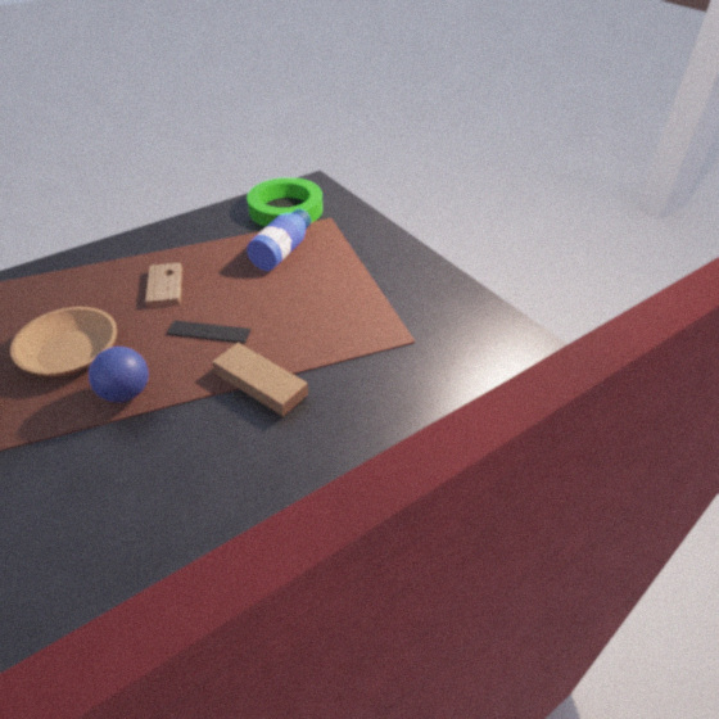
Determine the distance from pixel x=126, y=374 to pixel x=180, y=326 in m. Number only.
0.129
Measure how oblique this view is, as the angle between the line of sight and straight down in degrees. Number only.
46
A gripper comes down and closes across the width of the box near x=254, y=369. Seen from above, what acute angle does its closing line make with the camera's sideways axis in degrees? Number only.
53
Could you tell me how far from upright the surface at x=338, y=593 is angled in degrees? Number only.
0
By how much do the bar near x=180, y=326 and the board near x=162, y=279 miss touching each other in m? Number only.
0.032
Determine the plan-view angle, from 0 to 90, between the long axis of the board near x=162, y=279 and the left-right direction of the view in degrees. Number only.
80
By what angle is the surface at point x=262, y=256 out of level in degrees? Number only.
90
